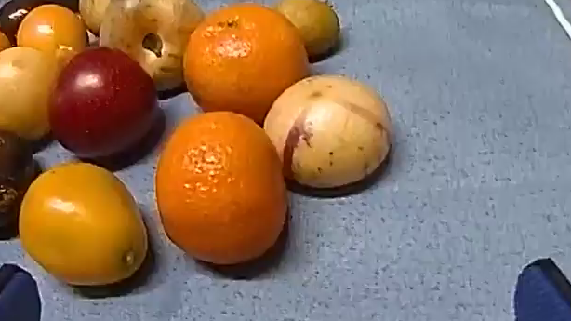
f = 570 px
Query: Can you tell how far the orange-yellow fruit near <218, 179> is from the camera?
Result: Somewhere near 0.15 m.
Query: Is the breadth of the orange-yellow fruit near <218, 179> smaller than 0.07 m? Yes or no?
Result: yes
